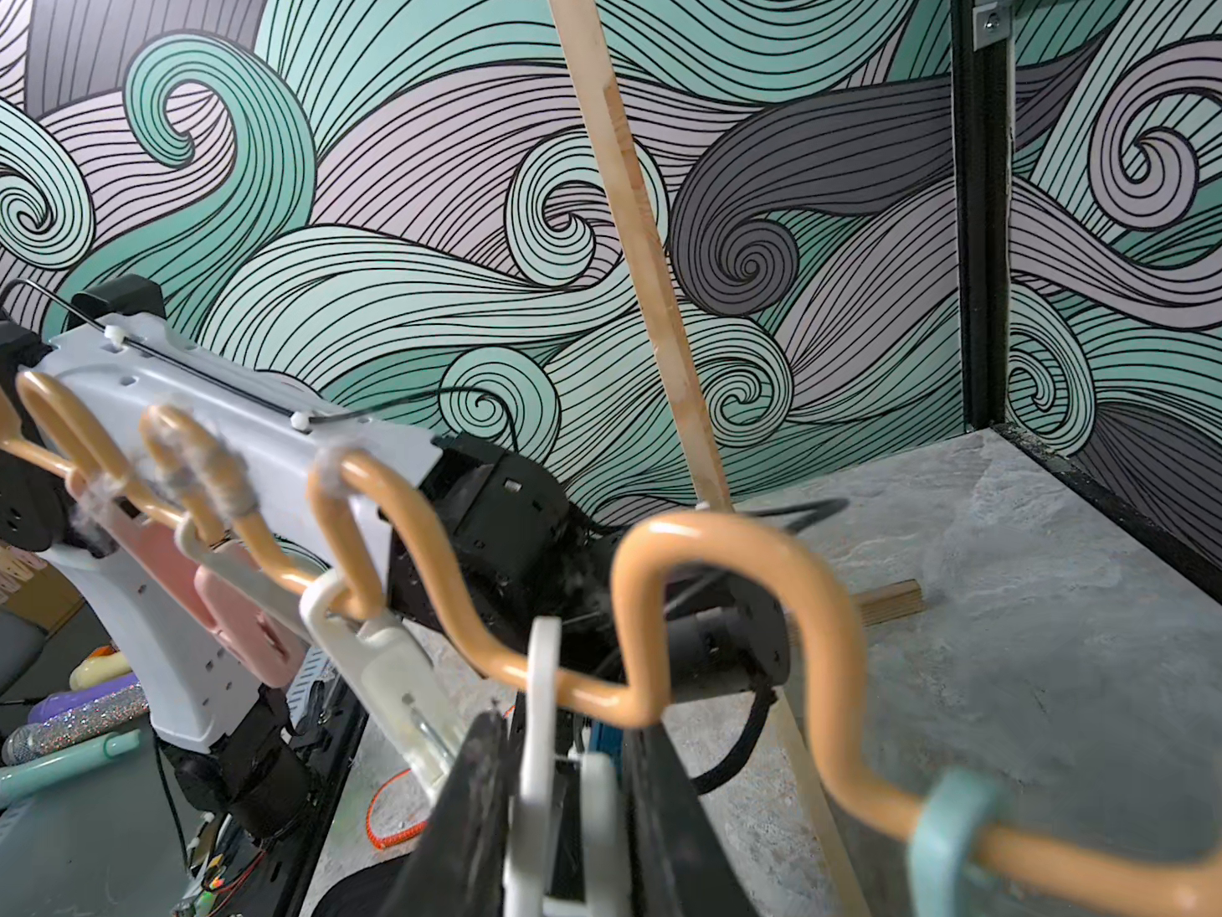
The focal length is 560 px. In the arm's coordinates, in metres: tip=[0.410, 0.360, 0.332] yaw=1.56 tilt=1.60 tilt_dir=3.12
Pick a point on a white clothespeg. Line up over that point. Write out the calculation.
White clothespeg: pixel (534, 802)
Where the gripper would land: (559, 782)
Offset right in the image ~ 0.000 m
Offset up in the image ~ -0.010 m
Image right, in the arm's axes = (cos(yaw), sin(yaw)) = (cos(1.56), sin(1.56)) = (0.011, 1.000)
Image up, in the arm's axes = (-sin(yaw), cos(yaw)) = (-1.000, 0.011)
Move = offset right * image right + offset up * image up = 0.000 * (0.011, 1.000) + (-0.010) * (-1.000, 0.011) = (0.010, 0.000) m
Target = tip + move = (0.410, 0.360) + (0.010, 0.000) = (0.420, 0.360) m
Length of the move = sqrt(0.010**2 + 0.000**2) = 0.010 m
Lined up before moving (within 0.02 m)? 0.010 < 0.02, so yes
